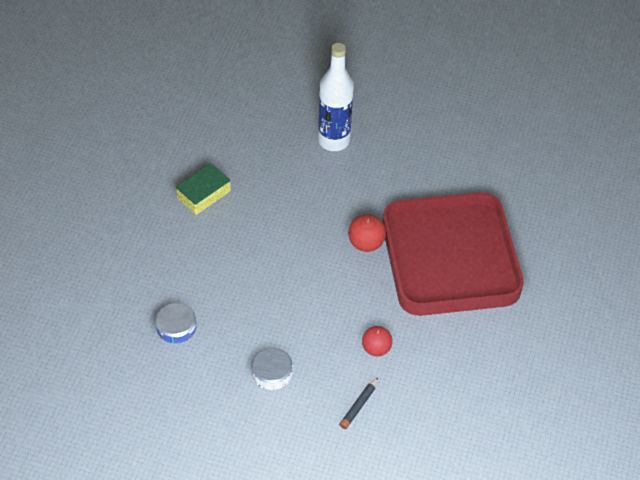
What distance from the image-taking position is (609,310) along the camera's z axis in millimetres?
2852

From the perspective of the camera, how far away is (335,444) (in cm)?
264.1

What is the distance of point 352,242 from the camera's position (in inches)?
114.07

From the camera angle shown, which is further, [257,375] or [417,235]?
[417,235]

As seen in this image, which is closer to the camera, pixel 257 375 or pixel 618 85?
pixel 257 375

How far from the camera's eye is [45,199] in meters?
3.00

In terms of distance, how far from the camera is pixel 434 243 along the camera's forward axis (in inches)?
115.95

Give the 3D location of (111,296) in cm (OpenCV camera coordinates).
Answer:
(-44.8, 12.1, 284.2)

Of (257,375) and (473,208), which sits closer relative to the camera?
(257,375)

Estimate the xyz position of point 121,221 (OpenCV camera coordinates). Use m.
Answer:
(-0.445, -0.041, 2.964)

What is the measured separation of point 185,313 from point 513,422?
0.71 meters

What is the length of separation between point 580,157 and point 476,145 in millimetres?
245

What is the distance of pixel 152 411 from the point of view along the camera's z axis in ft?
8.78

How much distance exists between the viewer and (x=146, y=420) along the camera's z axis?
2.66 metres

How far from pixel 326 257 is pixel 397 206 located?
0.672 feet

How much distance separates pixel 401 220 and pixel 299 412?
21.38 inches

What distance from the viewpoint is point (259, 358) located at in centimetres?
271.7

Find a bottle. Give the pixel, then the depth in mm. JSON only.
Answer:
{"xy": [335, 103], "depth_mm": 2973}
